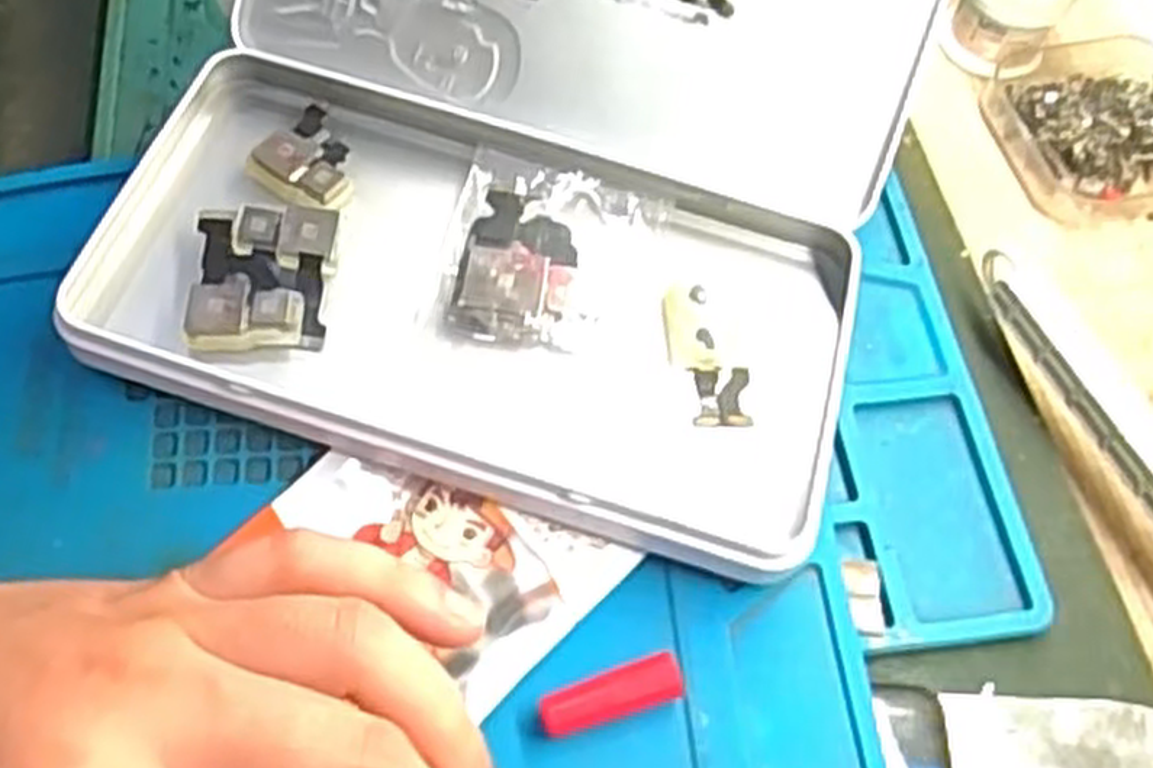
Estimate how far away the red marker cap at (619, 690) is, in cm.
25.5
